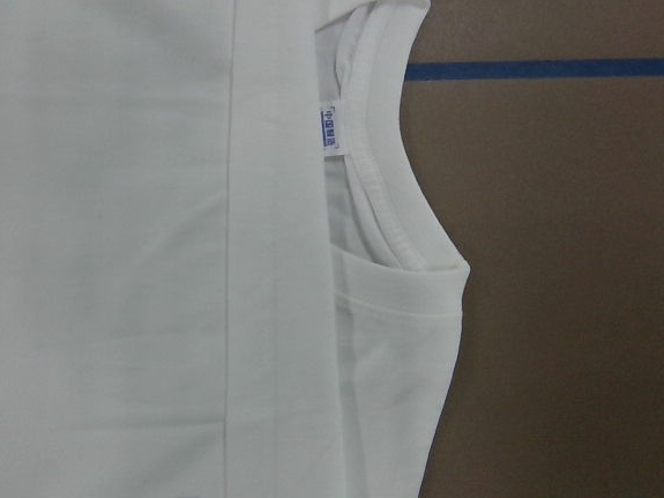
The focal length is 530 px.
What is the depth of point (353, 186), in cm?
26.8
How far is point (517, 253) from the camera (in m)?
0.266
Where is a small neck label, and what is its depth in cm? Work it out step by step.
Location: (333, 127)
Edges: (330, 100), (335, 155)
Span in pixels = sqrt((335 - 330)^2 + (155 - 100)^2) = 55 px
Actual span: about 2.9 cm
Distance = focal length * actual span / span in pixels = 530 * 2.9 / 55 = 27.9 cm
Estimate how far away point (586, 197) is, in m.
0.272
